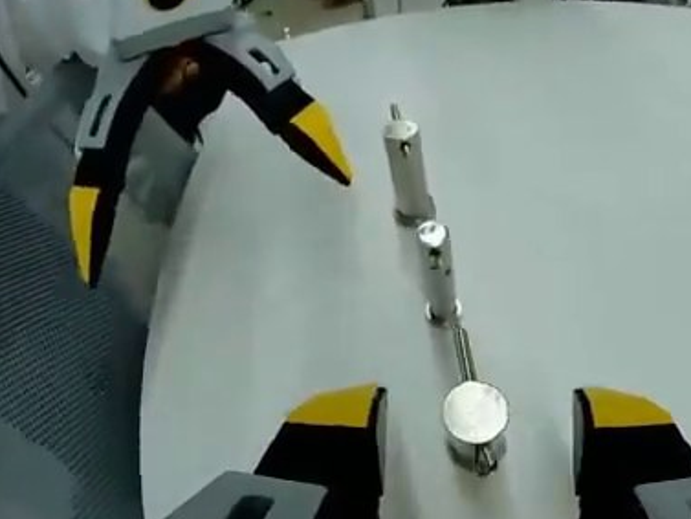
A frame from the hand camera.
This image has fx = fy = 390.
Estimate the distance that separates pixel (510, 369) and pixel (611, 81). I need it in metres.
0.317m
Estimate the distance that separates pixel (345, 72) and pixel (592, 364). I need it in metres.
0.379m
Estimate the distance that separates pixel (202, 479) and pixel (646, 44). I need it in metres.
0.620m
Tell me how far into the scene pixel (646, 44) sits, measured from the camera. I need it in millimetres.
331mm
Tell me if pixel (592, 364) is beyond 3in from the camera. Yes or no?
yes
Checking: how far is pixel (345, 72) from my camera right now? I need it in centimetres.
40.1cm
